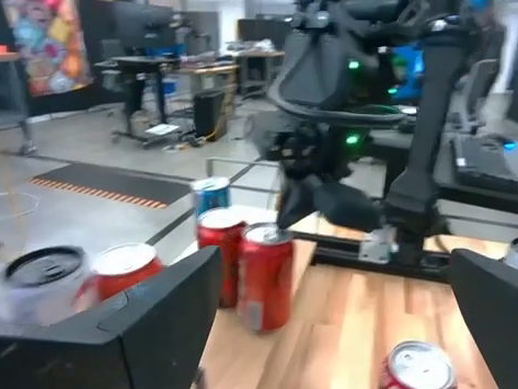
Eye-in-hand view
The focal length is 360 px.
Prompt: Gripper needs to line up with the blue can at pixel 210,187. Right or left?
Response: left

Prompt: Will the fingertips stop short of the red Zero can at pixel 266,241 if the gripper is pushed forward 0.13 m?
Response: Yes.

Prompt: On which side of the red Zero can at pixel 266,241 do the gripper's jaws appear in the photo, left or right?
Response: right

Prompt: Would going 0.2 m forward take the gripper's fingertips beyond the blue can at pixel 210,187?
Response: No.

